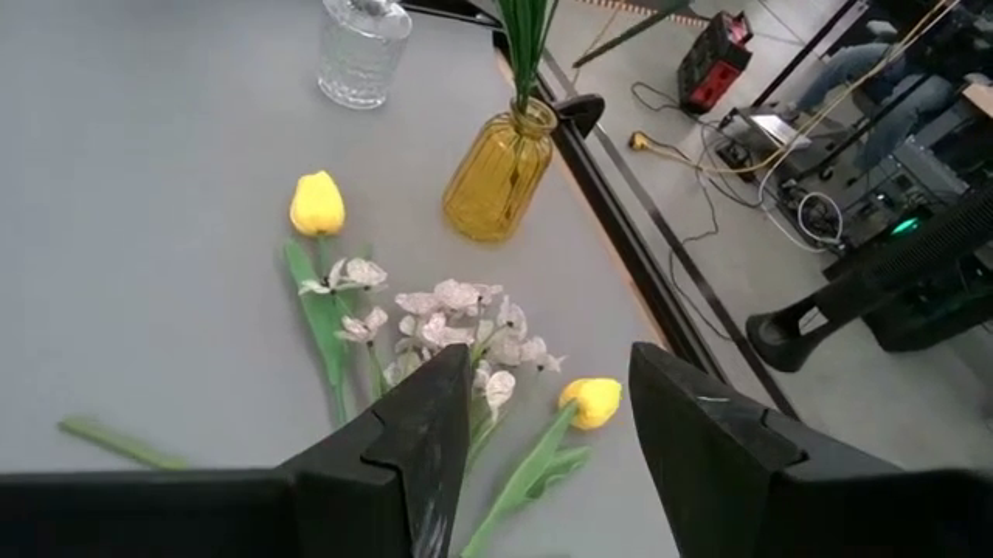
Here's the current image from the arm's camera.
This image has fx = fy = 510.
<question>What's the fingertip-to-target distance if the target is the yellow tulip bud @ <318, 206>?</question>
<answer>267 mm.</answer>
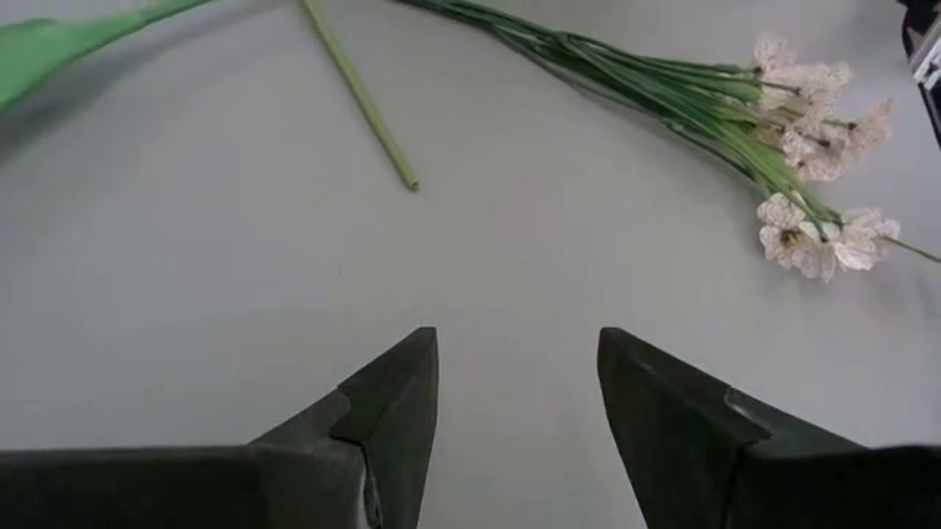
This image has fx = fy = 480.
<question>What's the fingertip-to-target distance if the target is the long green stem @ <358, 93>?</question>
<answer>121 mm.</answer>
